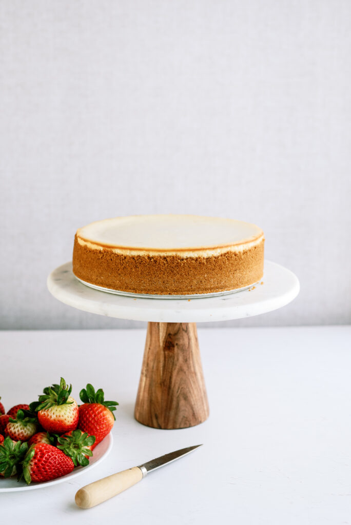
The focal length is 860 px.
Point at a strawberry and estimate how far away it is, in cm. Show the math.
Pixel: (95, 413)
Endpoints: (90, 384), (100, 441)
Size in the image = sqrt((100 - 90)^2 + (441 - 384)^2) = 58 px
Real size ≈ 6.6 cm
Depth = focal length * real size / size in the image = 860 * 6.6 / 58 = 97.9 cm
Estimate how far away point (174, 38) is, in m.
1.402
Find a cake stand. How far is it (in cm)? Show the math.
Pixel: (175, 336)
Endpoints: (58, 299), (295, 297)
Size in the image = sqrt((295 - 58)^2 + (299 - 297)^2) = 237 px
Real size ≈ 29.8 cm
Depth = focal length * real size / size in the image = 860 * 29.8 / 237 = 108.1 cm
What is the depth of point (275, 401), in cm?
115.9
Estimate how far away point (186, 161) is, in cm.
144.6
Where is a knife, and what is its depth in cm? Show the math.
Pixel: (123, 479)
Endpoints: (76, 502), (200, 444)
Size in the image = sqrt((200 - 76)^2 + (502 - 444)^2) = 137 px
Real size ≈ 14.7 cm
Depth = focal length * real size / size in the image = 860 * 14.7 / 137 = 92.3 cm
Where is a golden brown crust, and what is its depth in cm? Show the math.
Pixel: (168, 270)
Endpoints: (73, 269), (262, 272)
Size in the image = sqrt((262 - 73)^2 + (272 - 269)^2) = 189 px
Real size ≈ 22.0 cm
Depth = focal length * real size / size in the image = 860 * 22.0 / 189 = 100.1 cm
